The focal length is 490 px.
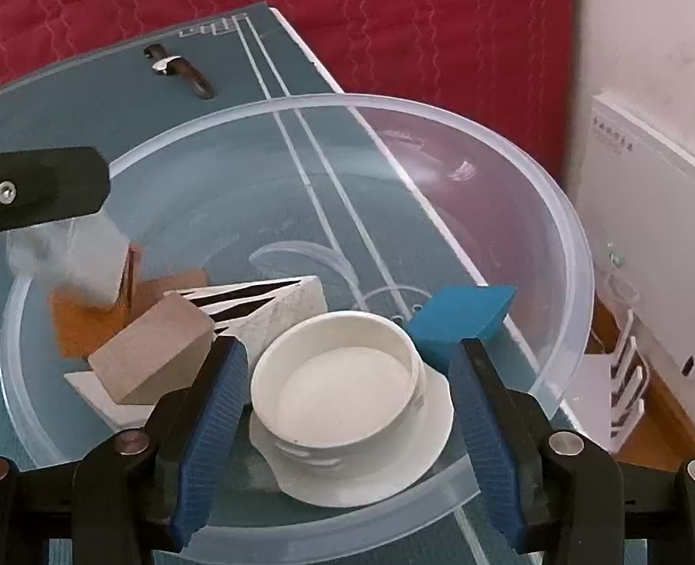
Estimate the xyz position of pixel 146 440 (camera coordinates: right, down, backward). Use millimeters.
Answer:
(-35, 29, -79)

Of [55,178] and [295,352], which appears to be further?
[295,352]

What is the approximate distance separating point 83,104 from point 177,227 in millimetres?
258

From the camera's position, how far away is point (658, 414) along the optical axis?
0.779 metres

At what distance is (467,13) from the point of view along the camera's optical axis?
632mm

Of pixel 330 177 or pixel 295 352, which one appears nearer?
pixel 295 352

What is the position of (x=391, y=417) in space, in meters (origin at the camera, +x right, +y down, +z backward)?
(0.012, 0.036, -0.129)

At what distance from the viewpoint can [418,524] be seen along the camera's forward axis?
107mm

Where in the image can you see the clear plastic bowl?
(542,190)

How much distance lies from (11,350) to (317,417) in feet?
0.378

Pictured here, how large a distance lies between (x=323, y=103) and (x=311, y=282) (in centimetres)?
13.0

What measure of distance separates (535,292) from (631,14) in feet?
2.233

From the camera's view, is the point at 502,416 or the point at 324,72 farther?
the point at 324,72

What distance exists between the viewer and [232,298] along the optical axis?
15.9cm

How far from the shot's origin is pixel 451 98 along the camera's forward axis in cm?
72.1

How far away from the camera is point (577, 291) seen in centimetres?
14.6

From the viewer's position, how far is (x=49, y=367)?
15.8 centimetres

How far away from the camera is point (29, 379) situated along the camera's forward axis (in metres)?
0.143

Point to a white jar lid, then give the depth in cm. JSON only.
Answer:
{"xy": [344, 389], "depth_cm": 14.2}
